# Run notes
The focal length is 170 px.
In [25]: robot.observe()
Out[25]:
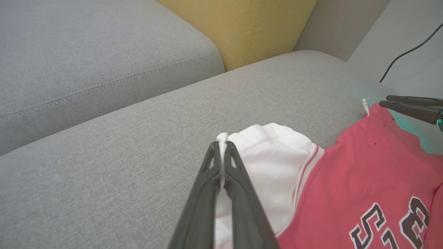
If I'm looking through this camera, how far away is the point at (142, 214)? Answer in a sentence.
The camera is separated from the point at (142, 214) by 15.6 centimeters.

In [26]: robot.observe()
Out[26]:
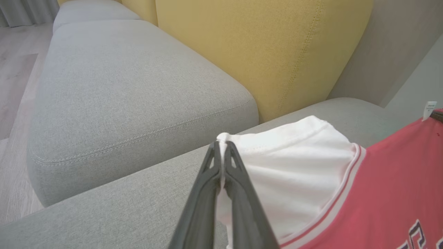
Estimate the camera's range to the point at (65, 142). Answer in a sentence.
By my estimate, the point at (65, 142) is 29.6 centimeters from the camera.

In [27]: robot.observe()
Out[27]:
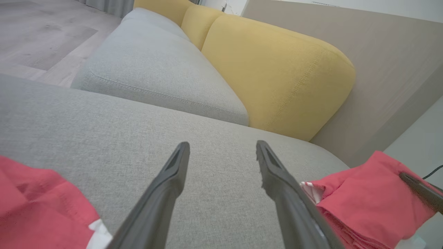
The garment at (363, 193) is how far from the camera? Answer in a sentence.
Measured from the camera, the garment at (363, 193) is 25.9 centimeters away.

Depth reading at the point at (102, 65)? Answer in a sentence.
Relative to the camera, the point at (102, 65) sits at a depth of 43.7 centimeters.

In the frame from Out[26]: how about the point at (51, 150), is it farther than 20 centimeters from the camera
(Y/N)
Y

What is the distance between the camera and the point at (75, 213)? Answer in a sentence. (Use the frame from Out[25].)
From the lens, the point at (75, 213) is about 14.9 centimeters away.

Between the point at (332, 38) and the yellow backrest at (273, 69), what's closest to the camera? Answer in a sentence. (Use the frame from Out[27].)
Comparing the point at (332, 38) and the yellow backrest at (273, 69), the smaller distance from the camera belongs to the yellow backrest at (273, 69).

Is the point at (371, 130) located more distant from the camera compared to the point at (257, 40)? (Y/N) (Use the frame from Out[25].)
N

